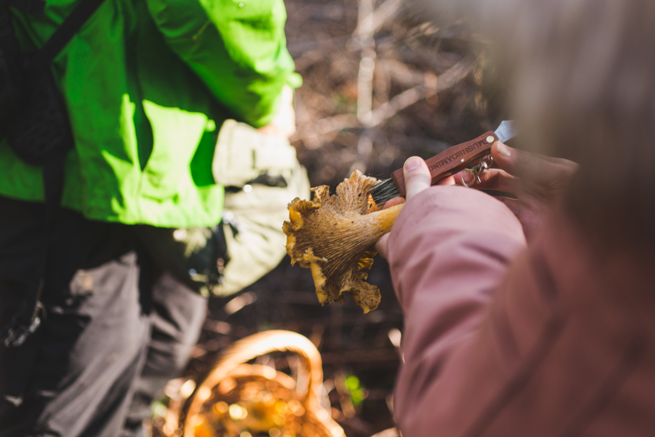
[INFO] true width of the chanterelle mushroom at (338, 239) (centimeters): 9
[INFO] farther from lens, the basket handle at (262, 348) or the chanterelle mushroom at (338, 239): basket handle
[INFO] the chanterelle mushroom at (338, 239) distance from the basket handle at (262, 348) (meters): 0.41
